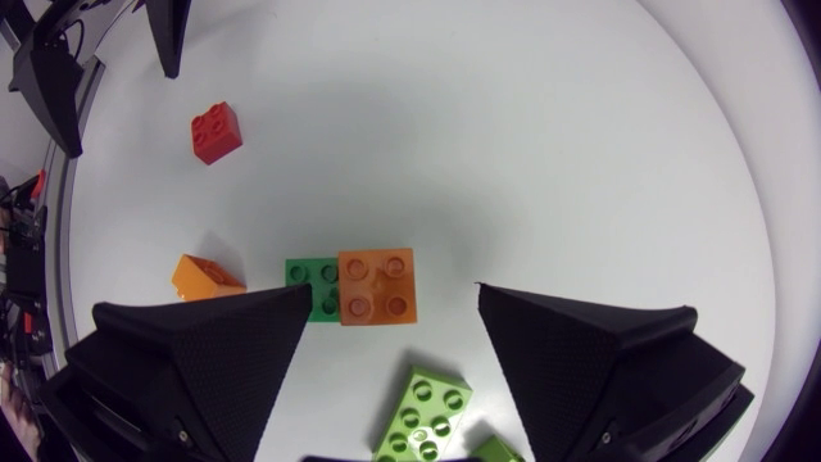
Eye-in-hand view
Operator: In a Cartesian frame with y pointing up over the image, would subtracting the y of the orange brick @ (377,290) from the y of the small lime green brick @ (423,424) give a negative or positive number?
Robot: Negative
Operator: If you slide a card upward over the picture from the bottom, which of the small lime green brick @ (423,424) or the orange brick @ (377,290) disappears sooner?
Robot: The small lime green brick
